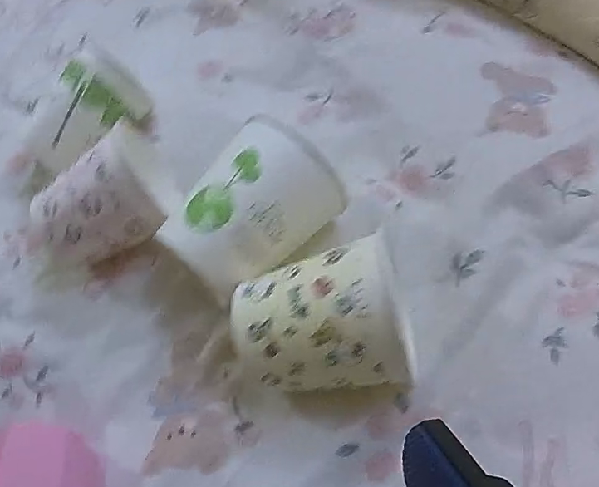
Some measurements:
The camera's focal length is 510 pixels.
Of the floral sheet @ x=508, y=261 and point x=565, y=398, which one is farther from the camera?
floral sheet @ x=508, y=261
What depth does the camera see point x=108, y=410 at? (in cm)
24.6
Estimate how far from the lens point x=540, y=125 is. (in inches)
11.4
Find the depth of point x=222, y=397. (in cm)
24.4
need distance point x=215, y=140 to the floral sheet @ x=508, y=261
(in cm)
20.0
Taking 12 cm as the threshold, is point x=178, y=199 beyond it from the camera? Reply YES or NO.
YES.
